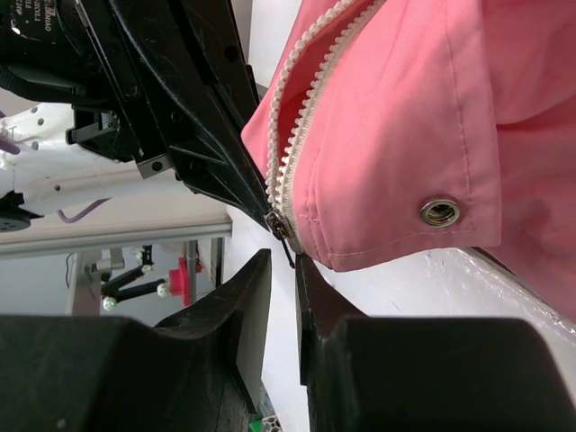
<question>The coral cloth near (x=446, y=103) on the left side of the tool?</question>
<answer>no</answer>
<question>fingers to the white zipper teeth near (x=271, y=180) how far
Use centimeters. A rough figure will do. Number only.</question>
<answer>3</answer>
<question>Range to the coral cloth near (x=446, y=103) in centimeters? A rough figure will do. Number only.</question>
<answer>10</answer>
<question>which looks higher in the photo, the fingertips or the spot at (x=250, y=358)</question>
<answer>the fingertips</answer>
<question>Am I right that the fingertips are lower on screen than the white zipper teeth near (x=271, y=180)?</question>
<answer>yes</answer>
